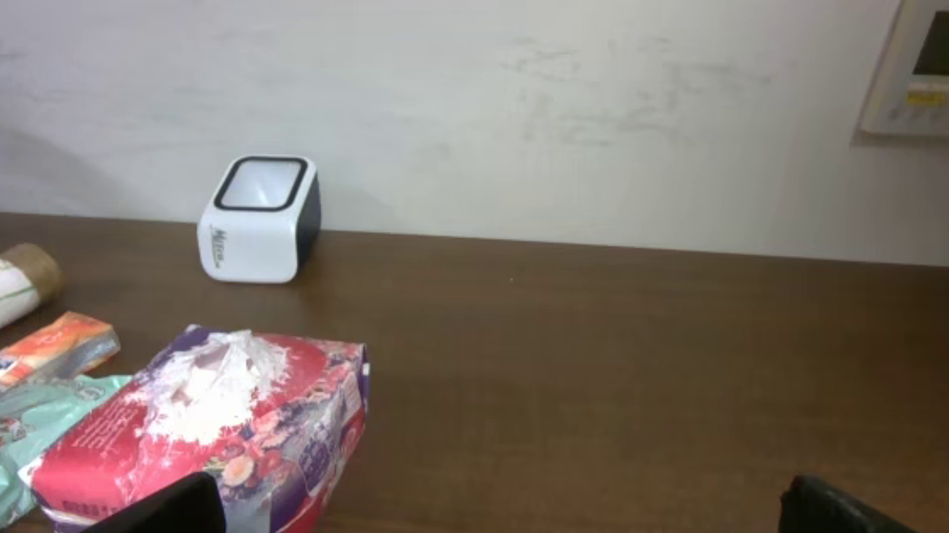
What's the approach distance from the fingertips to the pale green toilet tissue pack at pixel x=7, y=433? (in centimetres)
16.0
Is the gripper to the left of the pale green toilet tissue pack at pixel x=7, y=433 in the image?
no
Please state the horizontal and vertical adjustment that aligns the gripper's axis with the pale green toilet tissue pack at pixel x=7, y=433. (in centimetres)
left by 25.8, down by 11.1
